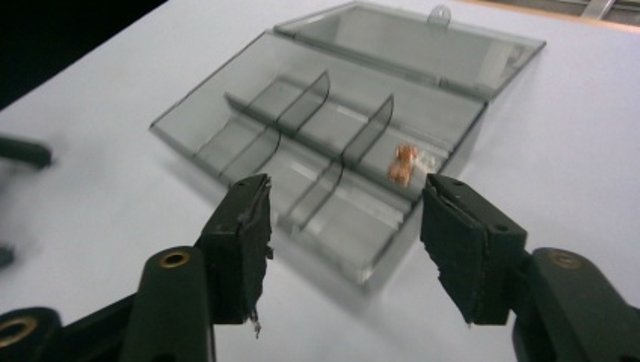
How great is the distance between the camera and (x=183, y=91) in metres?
0.326

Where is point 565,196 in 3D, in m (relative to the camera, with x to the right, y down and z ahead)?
(0.144, 0.009, 0.190)

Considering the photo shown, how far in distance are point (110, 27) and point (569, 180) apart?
1.277m

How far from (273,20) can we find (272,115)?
164 millimetres

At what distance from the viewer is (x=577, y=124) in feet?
0.713

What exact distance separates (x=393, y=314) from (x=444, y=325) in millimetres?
26

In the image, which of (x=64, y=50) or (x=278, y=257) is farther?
(x=64, y=50)

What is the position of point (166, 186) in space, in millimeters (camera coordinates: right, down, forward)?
(-120, 3, 258)

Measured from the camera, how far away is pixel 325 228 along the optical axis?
8.17 inches

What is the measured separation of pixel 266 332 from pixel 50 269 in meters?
0.173

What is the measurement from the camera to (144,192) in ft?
0.847

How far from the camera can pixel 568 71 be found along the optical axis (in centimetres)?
24.4

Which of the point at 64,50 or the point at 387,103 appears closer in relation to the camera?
the point at 387,103

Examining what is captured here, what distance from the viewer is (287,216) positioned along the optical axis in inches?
8.59

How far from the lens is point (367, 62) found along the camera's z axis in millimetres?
222

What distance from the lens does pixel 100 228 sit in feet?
0.808

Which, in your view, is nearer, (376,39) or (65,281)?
(65,281)

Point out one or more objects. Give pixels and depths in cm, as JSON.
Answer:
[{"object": "lid", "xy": [411, 46], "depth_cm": 29.0}]
